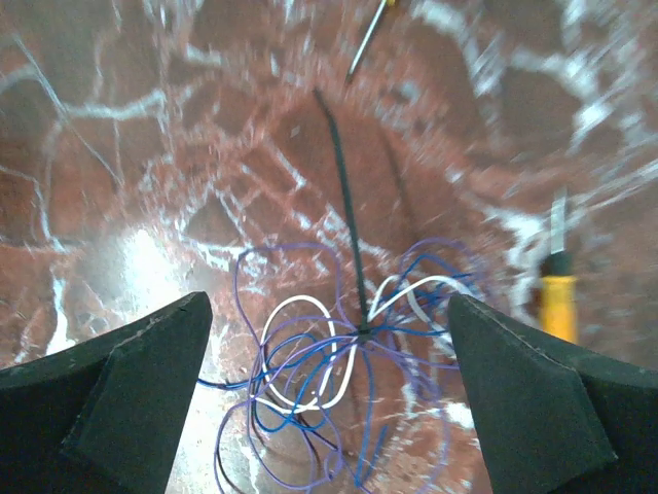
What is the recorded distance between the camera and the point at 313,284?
288 millimetres

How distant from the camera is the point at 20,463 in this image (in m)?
0.061

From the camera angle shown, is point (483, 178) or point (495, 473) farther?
point (483, 178)

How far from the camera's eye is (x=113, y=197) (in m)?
0.301

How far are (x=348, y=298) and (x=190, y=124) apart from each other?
0.574 ft

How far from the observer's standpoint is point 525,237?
0.281 m

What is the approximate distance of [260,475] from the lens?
0.918ft

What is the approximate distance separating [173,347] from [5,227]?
0.285 m

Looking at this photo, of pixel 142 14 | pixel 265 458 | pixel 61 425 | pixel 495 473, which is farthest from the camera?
pixel 142 14

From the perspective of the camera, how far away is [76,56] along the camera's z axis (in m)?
0.311

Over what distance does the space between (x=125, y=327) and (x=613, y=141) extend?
1.063 feet

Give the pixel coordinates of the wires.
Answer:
[326, 361]

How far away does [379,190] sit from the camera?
28.9 centimetres

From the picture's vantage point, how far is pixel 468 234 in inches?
11.17

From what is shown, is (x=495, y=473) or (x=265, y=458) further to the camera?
(x=265, y=458)

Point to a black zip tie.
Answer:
(353, 228)

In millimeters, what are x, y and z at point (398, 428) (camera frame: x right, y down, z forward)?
(46, 123, 277)

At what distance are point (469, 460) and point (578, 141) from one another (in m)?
0.235

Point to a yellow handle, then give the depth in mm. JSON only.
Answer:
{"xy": [557, 304], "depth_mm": 263}

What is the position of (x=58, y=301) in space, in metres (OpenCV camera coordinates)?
(-0.204, 0.038, 0.298)
